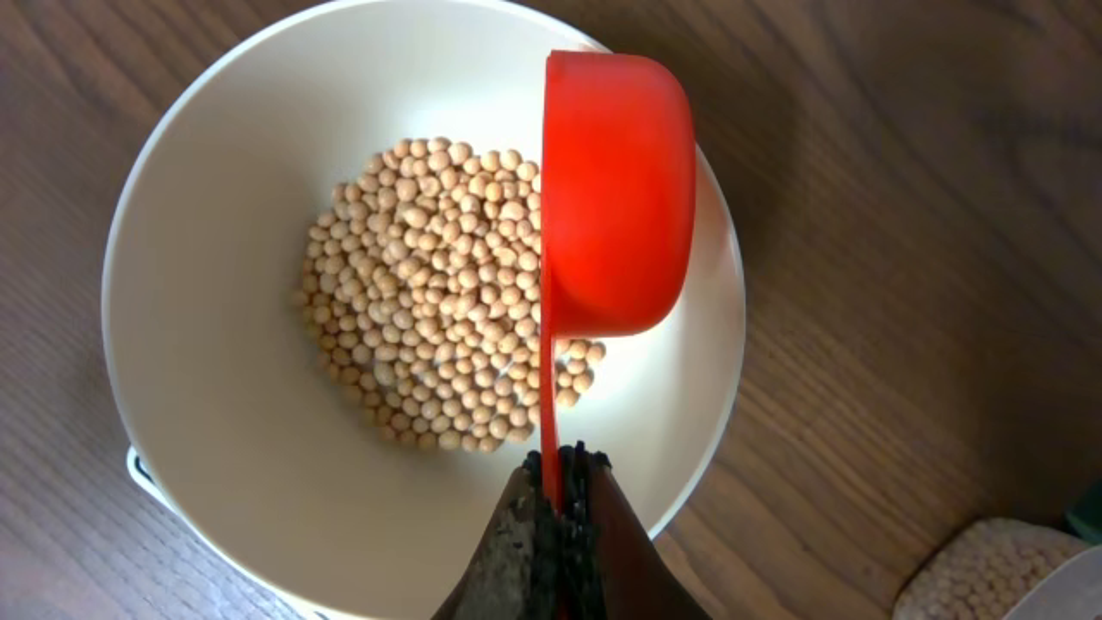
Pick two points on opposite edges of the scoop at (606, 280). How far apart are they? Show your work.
Actual size ≈ 2.7 cm
Edges: (542, 280), (683, 281)
Size in pixels = √((683 - 542)² + (281 - 280)²) = 141 px
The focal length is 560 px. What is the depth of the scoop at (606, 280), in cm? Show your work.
Depth = focal length × actual size / size in pixels = 560 × 2.7 / 141 = 10.7 cm
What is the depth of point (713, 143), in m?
0.244
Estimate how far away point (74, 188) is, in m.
0.245
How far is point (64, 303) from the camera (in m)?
0.248
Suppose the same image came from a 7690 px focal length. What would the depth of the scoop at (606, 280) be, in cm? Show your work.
Depth = focal length × actual size / size in pixels = 7690 × 2.7 / 141 = 147.3 cm
